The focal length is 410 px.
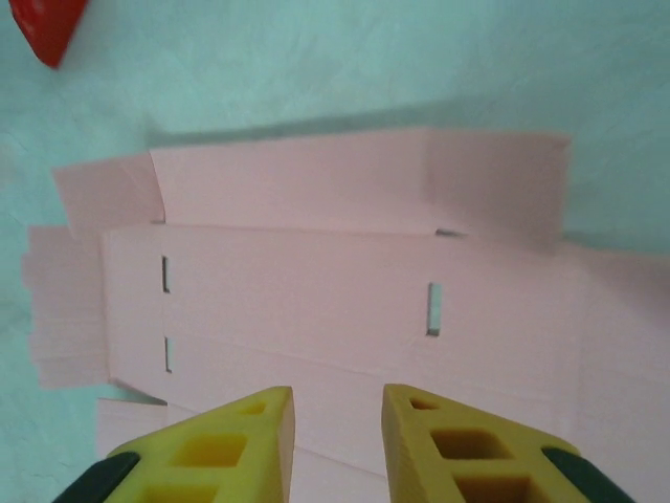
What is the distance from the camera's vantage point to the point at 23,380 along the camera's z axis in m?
0.307

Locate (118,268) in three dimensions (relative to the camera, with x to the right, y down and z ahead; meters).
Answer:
(-0.126, 0.009, 0.243)

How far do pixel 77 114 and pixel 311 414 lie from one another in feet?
0.745

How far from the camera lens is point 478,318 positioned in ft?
0.481

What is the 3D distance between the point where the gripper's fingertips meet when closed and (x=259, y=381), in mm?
114

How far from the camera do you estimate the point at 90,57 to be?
0.243 meters

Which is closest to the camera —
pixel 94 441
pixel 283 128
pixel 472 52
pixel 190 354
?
pixel 472 52

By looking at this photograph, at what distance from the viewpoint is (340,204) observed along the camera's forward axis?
0.558 ft

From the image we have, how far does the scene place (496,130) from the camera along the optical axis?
0.140 m

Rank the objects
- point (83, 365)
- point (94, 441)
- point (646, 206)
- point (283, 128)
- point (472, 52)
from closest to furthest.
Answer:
point (646, 206)
point (472, 52)
point (283, 128)
point (83, 365)
point (94, 441)

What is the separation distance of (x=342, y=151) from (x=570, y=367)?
0.371 ft

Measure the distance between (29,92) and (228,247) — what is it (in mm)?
202

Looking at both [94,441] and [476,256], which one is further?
[94,441]

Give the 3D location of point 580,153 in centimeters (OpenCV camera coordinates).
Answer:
(7.9, -3.1, 12.9)

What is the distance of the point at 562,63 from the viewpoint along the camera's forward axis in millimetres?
129

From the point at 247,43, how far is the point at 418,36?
8.1 centimetres

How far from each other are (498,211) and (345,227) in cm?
5.9

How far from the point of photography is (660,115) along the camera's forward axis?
0.389 feet

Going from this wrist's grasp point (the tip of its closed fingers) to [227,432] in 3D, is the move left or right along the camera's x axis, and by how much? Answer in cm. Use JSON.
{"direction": "left", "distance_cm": 1.9}

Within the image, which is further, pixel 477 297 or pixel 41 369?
pixel 41 369

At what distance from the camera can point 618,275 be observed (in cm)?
12.6

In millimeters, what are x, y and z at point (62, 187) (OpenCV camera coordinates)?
(-130, -32, 198)

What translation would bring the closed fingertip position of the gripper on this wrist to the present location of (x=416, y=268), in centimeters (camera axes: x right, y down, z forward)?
(3.1, -2.9, 6.4)

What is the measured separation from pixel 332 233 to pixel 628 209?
0.336 feet

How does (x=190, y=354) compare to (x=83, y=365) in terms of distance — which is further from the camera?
(x=83, y=365)

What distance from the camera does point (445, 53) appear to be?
146 mm

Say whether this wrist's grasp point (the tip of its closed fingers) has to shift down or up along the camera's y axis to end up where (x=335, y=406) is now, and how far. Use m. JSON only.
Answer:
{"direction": "down", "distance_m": 0.031}
